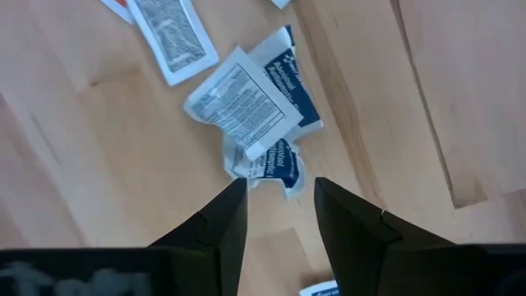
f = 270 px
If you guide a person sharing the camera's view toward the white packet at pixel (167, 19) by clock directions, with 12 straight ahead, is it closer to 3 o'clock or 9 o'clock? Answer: 9 o'clock
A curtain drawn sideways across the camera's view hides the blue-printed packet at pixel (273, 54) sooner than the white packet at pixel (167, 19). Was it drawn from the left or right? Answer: right
